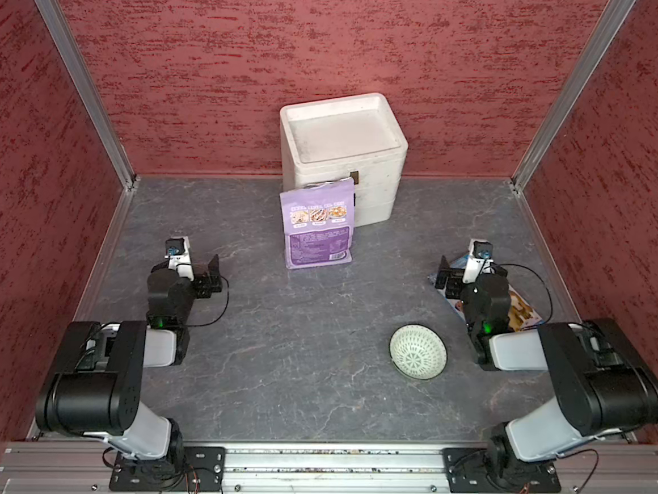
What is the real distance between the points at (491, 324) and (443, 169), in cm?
61.6
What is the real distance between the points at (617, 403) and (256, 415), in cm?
60.6
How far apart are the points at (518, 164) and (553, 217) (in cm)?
19.6
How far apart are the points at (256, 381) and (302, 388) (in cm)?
9.7
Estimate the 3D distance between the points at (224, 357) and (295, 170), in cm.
43.8
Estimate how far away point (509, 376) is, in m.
0.870
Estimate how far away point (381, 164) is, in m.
0.945
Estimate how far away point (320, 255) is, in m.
0.993
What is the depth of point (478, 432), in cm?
80.0
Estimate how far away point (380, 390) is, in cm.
84.8
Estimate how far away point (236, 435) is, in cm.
79.3
